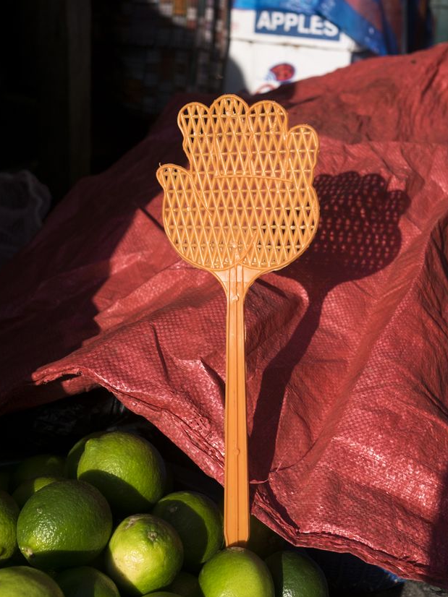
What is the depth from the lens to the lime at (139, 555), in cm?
58.2
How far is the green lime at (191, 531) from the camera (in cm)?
57.5
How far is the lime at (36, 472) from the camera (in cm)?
65.5
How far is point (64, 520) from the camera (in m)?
0.55
